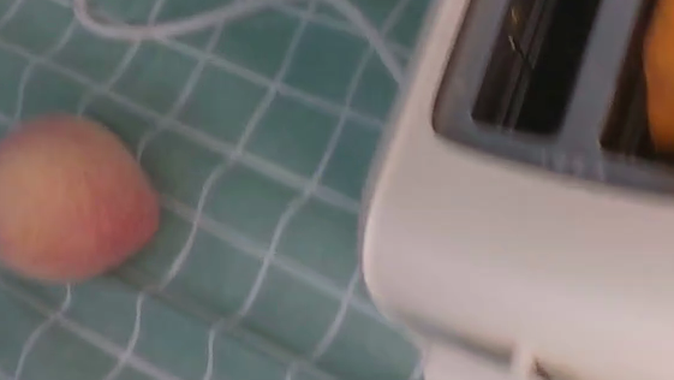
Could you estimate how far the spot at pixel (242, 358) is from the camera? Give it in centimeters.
53.1 cm or so.

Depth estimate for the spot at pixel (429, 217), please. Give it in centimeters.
Its depth is about 31.5 cm.

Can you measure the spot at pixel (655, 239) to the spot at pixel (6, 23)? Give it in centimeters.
It comes to 50.8 cm.

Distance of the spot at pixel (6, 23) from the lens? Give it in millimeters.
Depth: 688 mm.

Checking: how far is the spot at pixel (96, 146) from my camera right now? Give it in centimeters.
Maybe 56.4 cm.

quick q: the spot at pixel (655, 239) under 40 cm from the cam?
yes

